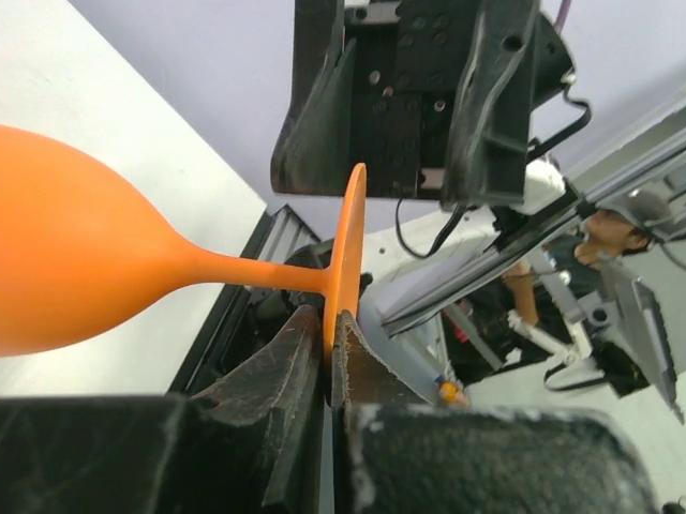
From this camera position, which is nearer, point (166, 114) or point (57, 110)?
point (57, 110)

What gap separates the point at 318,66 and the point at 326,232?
0.65 m

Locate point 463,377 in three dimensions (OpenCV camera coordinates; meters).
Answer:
(0.439, 0.438, 1.681)

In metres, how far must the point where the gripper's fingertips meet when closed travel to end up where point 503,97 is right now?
0.12

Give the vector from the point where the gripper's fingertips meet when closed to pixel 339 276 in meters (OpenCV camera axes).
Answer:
(0.003, -0.012, -0.013)

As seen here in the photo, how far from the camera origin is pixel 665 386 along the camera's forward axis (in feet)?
1.95

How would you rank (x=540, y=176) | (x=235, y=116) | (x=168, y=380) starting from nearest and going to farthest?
1. (x=168, y=380)
2. (x=540, y=176)
3. (x=235, y=116)

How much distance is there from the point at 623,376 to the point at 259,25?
2511mm

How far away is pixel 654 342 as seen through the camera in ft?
1.92

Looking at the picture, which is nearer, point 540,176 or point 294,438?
point 294,438

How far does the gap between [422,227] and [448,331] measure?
102.5cm

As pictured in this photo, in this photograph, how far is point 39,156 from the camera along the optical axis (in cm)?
14.0

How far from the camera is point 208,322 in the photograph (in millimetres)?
508

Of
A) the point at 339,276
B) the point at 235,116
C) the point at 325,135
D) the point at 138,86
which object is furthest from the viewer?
the point at 235,116

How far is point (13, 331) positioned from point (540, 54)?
0.926 feet

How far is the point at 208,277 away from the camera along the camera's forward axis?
152mm

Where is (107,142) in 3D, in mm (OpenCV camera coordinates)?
(-275, -133, 543)

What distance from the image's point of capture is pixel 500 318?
4.881 ft

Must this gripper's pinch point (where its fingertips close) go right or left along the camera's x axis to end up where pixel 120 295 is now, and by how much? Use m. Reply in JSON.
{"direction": "left", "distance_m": 0.064}

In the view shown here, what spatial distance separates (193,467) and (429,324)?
46.89 inches

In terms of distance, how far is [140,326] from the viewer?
43.4cm

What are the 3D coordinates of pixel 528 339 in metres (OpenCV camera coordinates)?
(0.612, 0.273, 1.519)

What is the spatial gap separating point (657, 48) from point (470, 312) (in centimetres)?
95.0

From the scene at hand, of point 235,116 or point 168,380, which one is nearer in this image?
point 168,380

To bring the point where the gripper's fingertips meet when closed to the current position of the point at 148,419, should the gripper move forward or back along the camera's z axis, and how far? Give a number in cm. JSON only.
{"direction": "back", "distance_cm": 11.6}

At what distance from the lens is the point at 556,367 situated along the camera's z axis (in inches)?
104.57

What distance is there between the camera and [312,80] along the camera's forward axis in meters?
0.19
